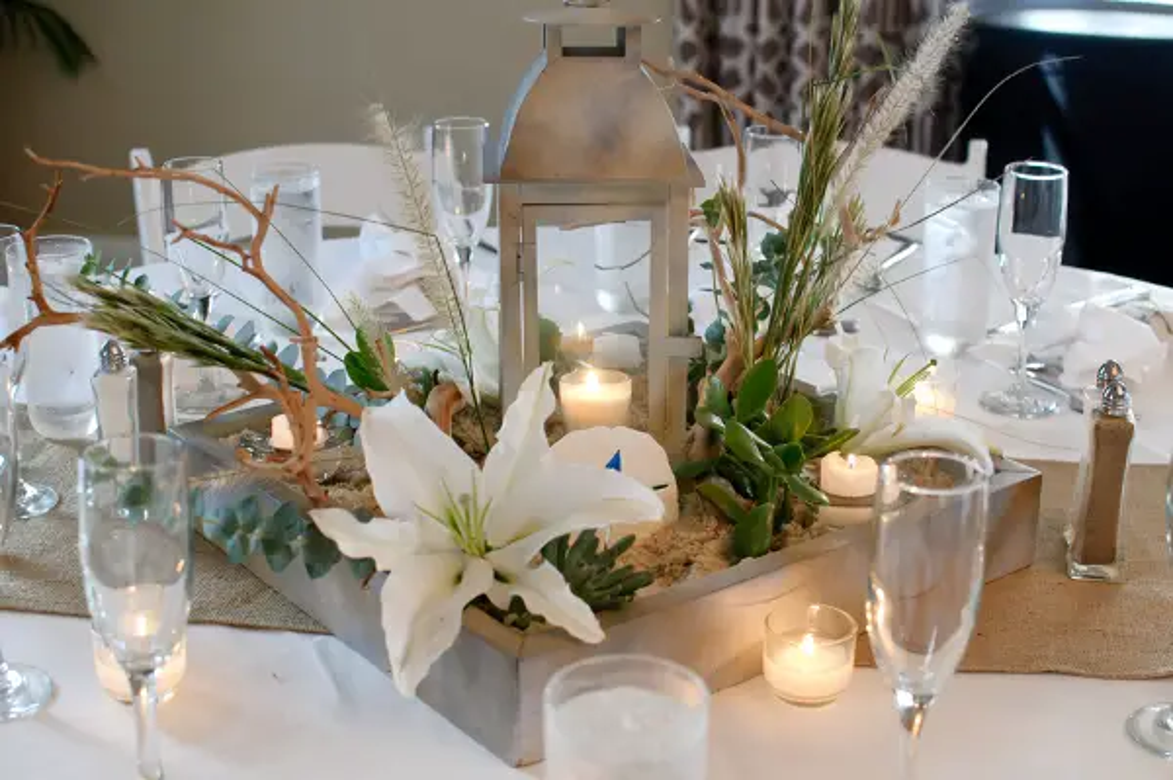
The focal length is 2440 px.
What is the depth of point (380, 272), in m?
1.93
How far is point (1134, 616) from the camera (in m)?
1.43
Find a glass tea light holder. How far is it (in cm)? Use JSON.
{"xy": [810, 653], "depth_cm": 132.2}
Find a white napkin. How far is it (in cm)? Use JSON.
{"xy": [1111, 346], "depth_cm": 178.4}
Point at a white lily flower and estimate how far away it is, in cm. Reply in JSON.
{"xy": [476, 522], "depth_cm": 127.9}
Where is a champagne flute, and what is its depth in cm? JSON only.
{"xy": [198, 260], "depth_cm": 174.8}
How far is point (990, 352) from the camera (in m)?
1.86
